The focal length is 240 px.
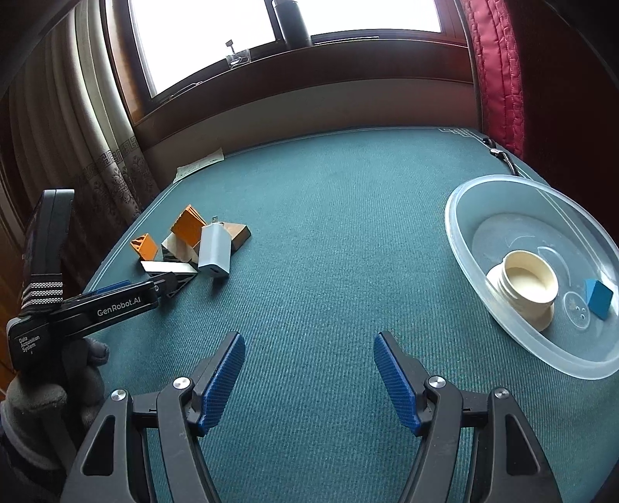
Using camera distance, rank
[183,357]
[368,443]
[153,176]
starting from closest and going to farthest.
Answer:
[368,443] < [183,357] < [153,176]

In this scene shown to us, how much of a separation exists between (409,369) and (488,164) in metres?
0.38

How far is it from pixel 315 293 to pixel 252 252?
9.0 cm

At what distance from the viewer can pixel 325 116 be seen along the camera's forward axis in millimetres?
512

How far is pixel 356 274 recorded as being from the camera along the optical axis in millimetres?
188

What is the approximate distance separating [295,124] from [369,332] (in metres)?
0.58

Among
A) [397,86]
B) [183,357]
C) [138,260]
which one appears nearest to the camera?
[183,357]

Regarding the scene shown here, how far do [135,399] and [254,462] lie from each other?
0.08 m

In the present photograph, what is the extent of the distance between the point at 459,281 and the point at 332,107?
54.3cm

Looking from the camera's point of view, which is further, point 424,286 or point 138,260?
point 138,260

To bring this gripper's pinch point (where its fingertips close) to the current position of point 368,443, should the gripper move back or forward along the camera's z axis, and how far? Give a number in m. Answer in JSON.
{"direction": "back", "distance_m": 0.026}

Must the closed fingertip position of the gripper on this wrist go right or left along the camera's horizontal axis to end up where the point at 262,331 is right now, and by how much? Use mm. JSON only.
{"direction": "left", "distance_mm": 36}

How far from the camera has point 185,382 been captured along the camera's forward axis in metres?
0.07

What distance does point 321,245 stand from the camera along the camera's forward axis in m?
0.22

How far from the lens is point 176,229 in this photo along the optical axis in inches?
9.16

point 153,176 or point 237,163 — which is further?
point 153,176

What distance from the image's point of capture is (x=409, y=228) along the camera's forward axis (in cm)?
21.1

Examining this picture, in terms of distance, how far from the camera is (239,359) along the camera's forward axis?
0.353 feet

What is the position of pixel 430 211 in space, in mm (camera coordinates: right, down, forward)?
(125, -64, 223)

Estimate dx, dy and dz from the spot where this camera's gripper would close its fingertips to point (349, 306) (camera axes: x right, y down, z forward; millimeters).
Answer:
(27, -12, 40)

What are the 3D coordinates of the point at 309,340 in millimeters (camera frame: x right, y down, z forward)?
(-1, 46, 157)

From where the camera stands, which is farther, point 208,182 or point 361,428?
point 208,182

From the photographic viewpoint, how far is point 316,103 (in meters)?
0.49

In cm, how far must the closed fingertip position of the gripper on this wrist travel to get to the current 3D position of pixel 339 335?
3.2

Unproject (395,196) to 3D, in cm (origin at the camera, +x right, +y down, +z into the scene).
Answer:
(9.7, -8.7, 25.4)

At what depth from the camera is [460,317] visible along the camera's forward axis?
0.459 feet

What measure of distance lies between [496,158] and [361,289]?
38.1cm
